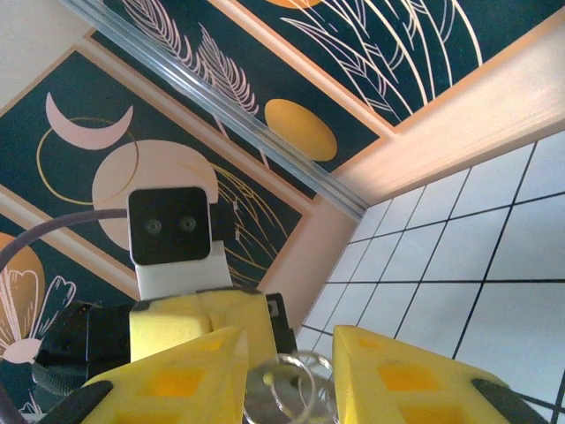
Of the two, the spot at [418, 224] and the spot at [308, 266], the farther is the spot at [308, 266].
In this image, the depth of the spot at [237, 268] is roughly 75.0 cm.
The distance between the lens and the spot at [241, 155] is 80.0 cm.
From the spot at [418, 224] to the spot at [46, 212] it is 67.9 cm.
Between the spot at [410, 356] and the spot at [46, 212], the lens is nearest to the spot at [410, 356].
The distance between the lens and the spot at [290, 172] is 82.4 cm.
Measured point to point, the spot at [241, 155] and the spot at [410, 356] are 75.7 cm apart.
